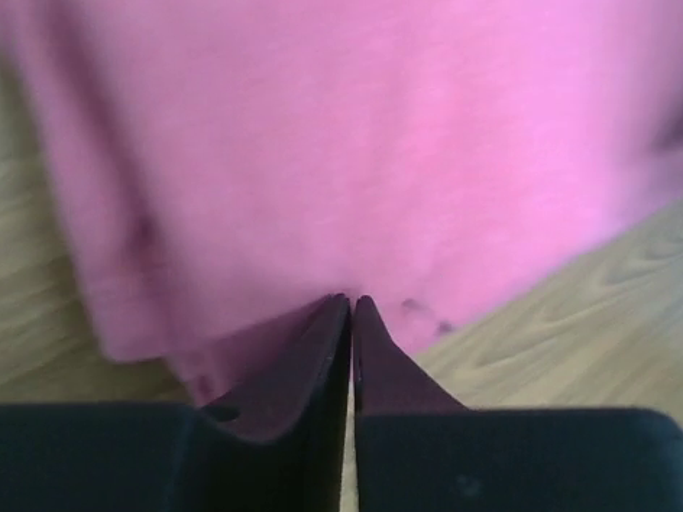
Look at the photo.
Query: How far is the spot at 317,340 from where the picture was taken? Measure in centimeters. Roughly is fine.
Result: Approximately 11 centimeters.
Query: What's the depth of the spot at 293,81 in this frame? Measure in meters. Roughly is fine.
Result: 0.15 meters or so.
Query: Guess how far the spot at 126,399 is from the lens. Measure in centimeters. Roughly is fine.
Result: I'd say 15 centimeters.
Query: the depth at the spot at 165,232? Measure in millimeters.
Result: Around 137 millimeters.
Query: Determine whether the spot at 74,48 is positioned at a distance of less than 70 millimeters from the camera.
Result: no
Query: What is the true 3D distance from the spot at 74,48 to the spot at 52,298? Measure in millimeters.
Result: The distance is about 55 millimeters.
